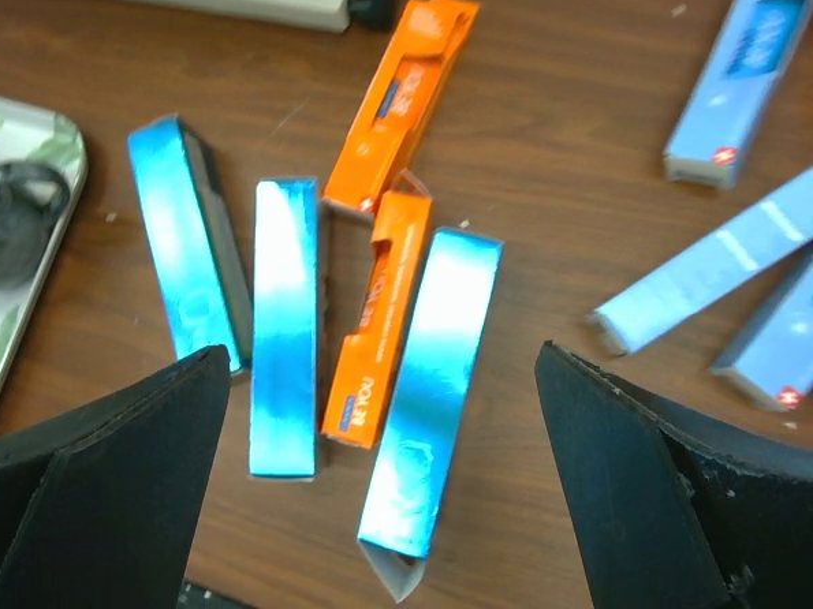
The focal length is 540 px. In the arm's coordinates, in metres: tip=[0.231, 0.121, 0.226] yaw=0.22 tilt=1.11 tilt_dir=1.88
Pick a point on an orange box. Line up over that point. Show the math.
Orange box: pixel (376, 322)
Spot straight below the gripper: (433, 384)
Gap right in the picture ≈ -0.036 m
Gap up in the picture ≈ 0.038 m
Picture right, in the arm's axes = (cos(yaw), sin(yaw)) = (cos(0.22), sin(0.22)) = (0.976, 0.218)
Picture up, in the arm's axes = (-sin(yaw), cos(yaw)) = (-0.218, 0.976)
Move = gap right * picture right + gap up * picture up = -0.036 * (0.976, 0.218) + 0.038 * (-0.218, 0.976) = (-0.043, 0.029) m
Target = tip + move = (0.231, 0.121) + (-0.043, 0.029) = (0.188, 0.150) m
Distance to move = sqrt((-0.043)^2 + 0.029^2) = 0.052 m
Lined up before moving (within 0.02 m)? 0.052 >= 0.02, so no
